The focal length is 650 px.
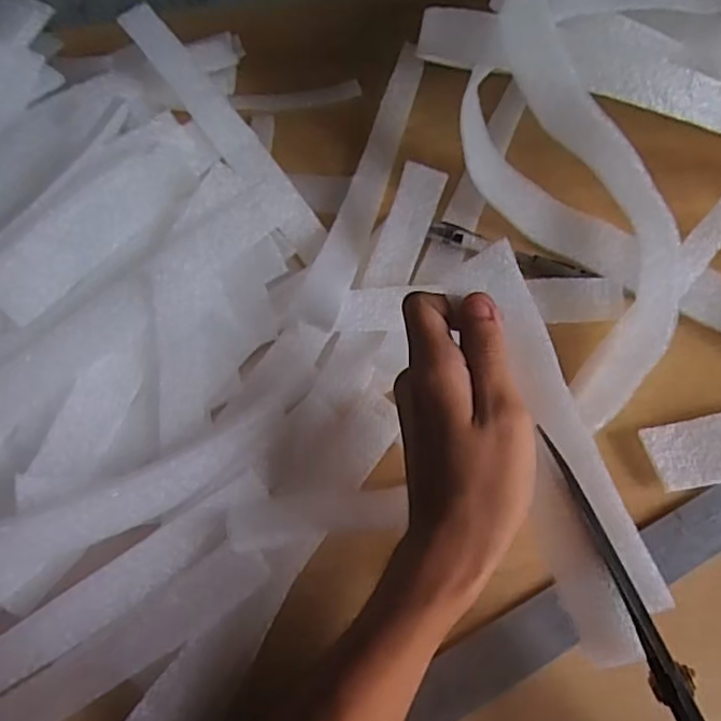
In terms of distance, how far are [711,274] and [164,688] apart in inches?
15.33

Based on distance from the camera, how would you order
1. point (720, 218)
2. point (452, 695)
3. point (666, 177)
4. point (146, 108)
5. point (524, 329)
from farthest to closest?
point (666, 177)
point (146, 108)
point (720, 218)
point (452, 695)
point (524, 329)

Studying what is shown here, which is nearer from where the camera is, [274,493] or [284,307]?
[274,493]

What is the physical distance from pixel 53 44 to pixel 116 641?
16.54 inches

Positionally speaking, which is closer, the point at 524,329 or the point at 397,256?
the point at 524,329

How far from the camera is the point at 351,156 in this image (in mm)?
462

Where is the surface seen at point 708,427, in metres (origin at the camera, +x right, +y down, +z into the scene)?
(0.192, 0.037, 0.356)

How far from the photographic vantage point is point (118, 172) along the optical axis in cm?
34.6

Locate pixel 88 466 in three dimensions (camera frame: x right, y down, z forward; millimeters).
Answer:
(-141, 55, 333)

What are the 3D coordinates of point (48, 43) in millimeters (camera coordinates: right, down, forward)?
(-230, -233, 477)

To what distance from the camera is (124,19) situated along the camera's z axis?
0.391 m

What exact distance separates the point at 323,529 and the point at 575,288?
0.673ft

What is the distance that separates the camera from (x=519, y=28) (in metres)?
0.334

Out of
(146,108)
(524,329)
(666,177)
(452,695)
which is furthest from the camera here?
(666,177)

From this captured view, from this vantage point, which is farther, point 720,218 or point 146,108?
point 146,108

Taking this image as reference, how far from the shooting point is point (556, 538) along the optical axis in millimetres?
283

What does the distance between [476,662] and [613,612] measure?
90 millimetres

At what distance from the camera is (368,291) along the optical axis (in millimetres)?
385

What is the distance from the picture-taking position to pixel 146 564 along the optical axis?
0.324 metres

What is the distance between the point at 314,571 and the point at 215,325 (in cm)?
14.0

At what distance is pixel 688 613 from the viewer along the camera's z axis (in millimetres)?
325

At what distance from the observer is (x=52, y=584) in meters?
0.334

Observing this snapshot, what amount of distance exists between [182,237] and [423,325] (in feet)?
0.462
